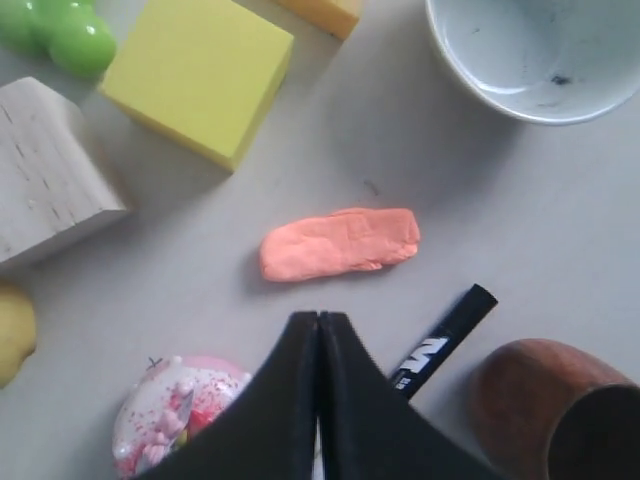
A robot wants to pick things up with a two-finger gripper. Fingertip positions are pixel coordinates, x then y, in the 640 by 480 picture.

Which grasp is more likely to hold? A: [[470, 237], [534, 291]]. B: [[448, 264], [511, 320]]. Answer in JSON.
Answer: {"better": "B", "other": "misses"}

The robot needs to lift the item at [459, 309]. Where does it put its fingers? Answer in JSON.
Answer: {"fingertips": [[418, 313], [464, 357]]}

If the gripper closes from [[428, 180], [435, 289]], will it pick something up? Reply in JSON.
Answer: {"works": false, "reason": "misses"}

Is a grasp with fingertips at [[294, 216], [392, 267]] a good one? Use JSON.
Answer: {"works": false, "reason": "slips"}

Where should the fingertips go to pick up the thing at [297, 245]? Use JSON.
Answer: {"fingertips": [[338, 177], [346, 307]]}

